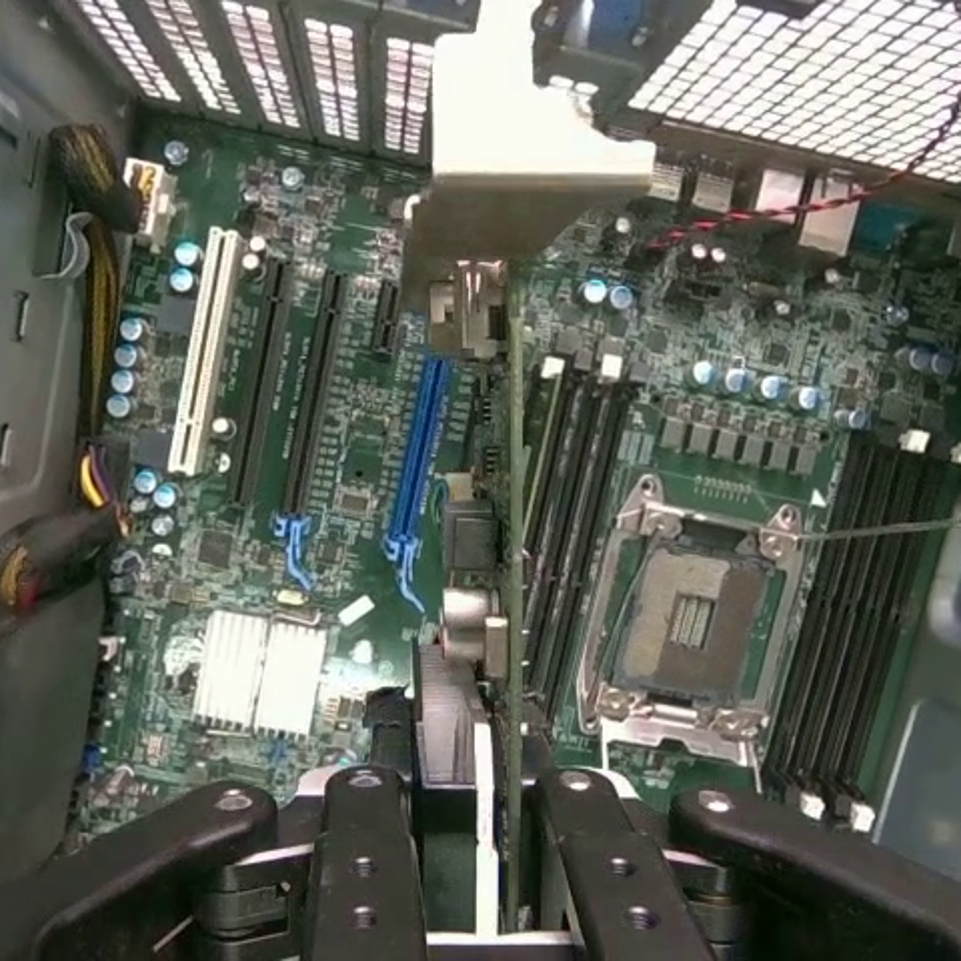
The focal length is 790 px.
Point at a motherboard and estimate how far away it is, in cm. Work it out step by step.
Pixel: (741, 395)
Opposite edges: (133, 475), (938, 536)
Apparent size = √((938 − 133)² + (536 − 475)²) = 807 px
True size ≈ 30.5 cm
Distance from the camera = focal length × true size / apparent size = 790 × 30.5 / 807 = 29.9 cm
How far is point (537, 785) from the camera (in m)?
0.11
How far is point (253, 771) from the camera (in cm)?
30.3
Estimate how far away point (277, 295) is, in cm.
28.0
